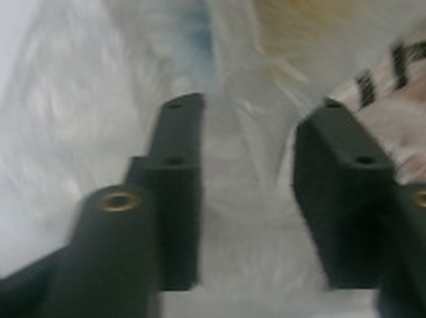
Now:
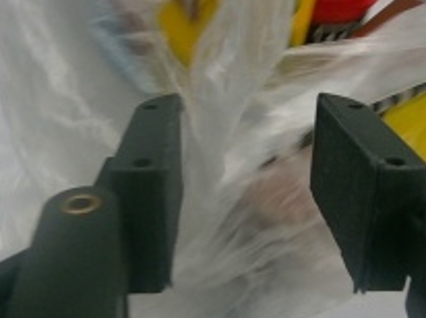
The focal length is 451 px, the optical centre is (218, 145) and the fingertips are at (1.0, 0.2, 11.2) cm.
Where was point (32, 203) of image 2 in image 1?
[109, 155]
